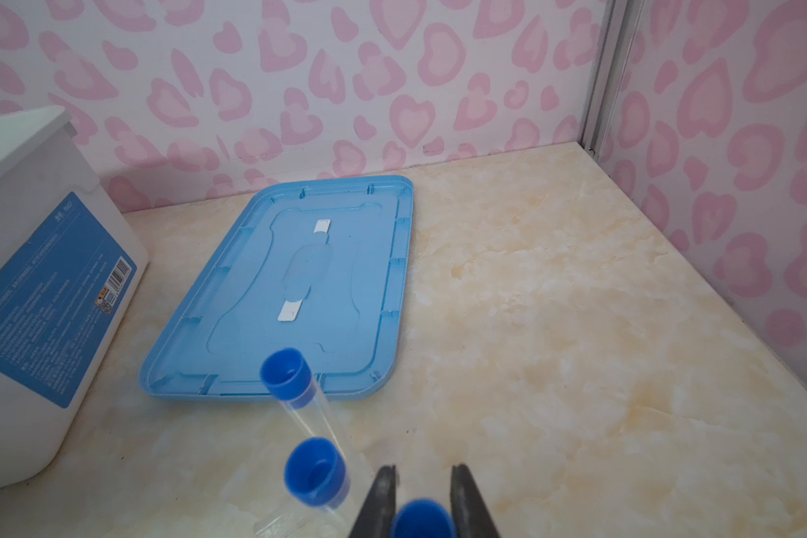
Which side edge of the image is the white bin seen at (49,254) close to, right or left?
Answer:
Left.
To group a napkin with the white bin seen at (49,254), which side of the photo, right or left, should it be placed on?
Answer:
Left.
